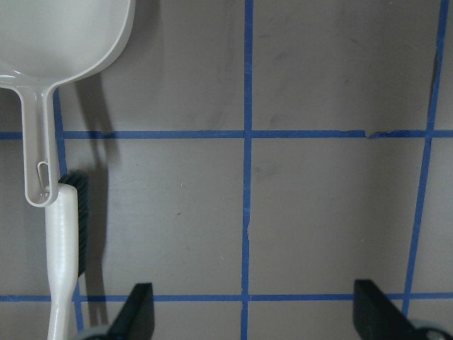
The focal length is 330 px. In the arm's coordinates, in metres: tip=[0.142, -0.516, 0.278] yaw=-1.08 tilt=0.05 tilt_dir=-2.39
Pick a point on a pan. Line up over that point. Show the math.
Pan: pixel (64, 35)
Where the gripper would land: (235, 182)
Error right in the picture ≈ -0.205 m
Error up in the picture ≈ 0.188 m
Picture right, in the arm's axes = (cos(yaw), sin(yaw)) = (cos(-1.08), sin(-1.08)) = (0.471, -0.882)
Picture up, in the arm's axes = (-sin(yaw), cos(yaw)) = (0.882, 0.471)
Move = error right × picture right + error up × picture up = -0.205 × (0.471, -0.882) + 0.188 × (0.882, 0.471) = (0.069, 0.269) m
Goal = tip + move = (0.142, -0.516) + (0.069, 0.269) = (0.211, -0.247) m
Length of the move = √(0.069² + 0.269²) = 0.278 m
Already lined up (within 0.02 m)? 0.278 ≥ 0.02, so no
